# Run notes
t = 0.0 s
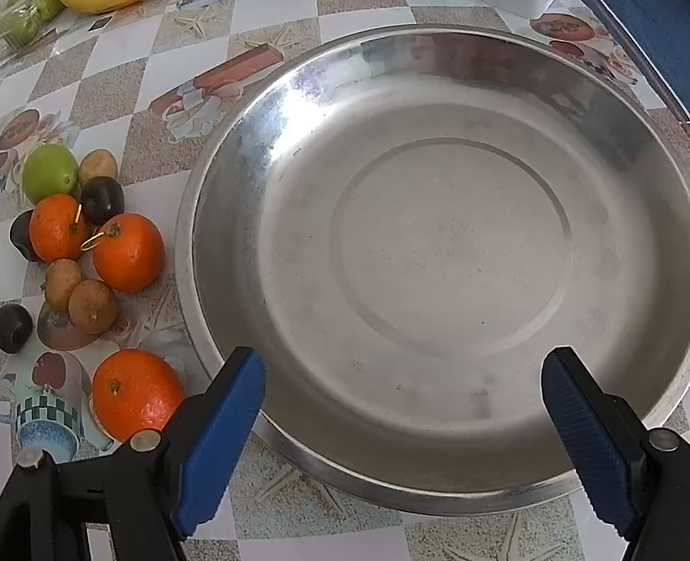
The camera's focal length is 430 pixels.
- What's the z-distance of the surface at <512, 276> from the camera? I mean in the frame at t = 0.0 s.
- 18.1 centimetres
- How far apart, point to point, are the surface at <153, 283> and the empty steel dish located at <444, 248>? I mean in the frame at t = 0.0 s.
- 14.1 centimetres
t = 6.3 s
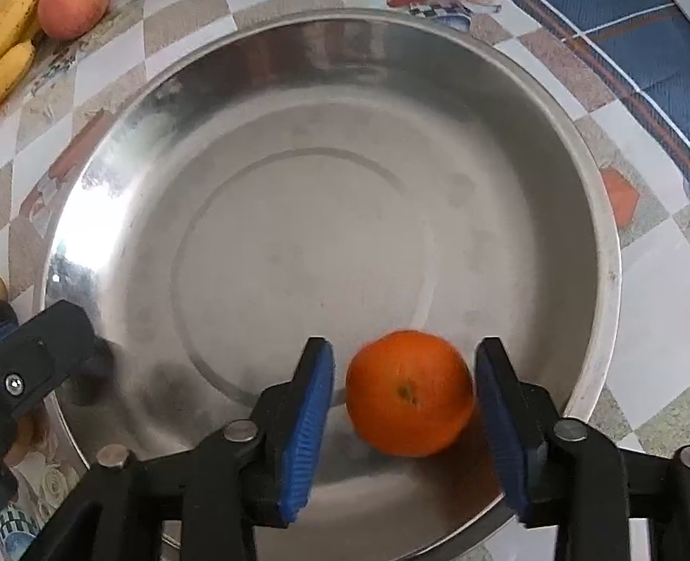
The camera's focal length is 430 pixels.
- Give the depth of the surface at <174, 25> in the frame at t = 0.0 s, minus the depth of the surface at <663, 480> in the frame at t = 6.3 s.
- 22.5 centimetres
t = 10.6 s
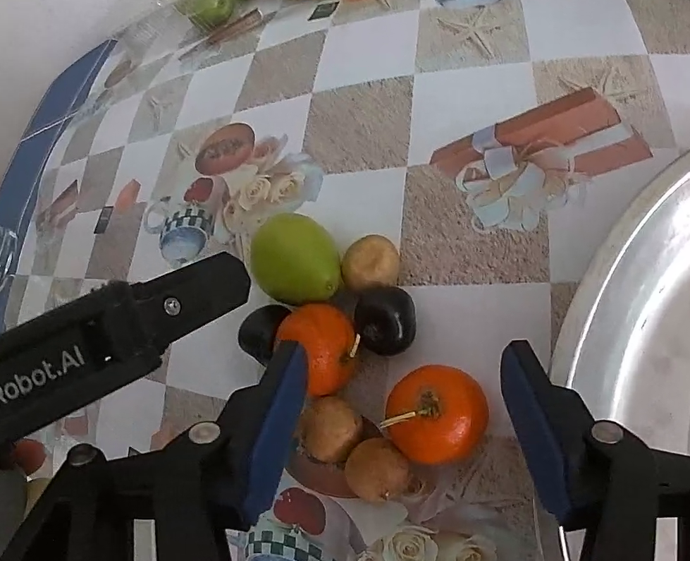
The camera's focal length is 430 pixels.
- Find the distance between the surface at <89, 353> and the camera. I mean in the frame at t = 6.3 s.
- 11.2 centimetres
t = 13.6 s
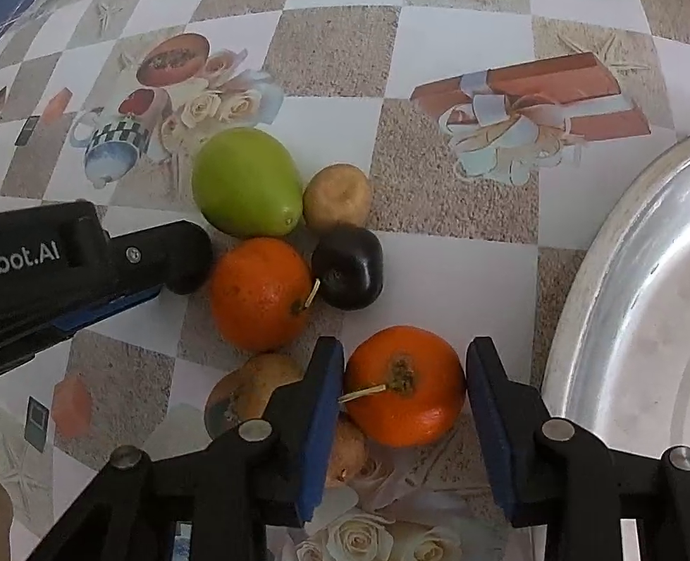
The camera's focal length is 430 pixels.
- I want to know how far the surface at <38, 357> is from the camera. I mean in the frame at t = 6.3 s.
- 8.8 centimetres
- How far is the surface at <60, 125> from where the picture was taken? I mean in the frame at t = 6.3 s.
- 24.6 centimetres
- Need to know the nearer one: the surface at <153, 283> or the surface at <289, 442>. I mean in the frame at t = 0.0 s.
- the surface at <289, 442>
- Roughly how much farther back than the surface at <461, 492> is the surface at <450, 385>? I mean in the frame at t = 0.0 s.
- 4.5 centimetres
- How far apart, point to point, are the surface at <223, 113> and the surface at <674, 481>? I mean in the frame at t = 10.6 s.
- 31.8 centimetres
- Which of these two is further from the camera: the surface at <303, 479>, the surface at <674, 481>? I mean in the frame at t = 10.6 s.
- the surface at <303, 479>
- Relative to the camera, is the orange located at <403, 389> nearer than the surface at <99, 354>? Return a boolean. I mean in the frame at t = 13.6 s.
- true
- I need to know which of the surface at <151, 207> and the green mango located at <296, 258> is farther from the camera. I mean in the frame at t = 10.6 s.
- the surface at <151, 207>
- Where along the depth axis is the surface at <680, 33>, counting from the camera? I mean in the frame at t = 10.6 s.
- 15.5 centimetres
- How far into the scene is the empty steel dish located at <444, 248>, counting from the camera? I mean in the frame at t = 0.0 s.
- 19.0 centimetres
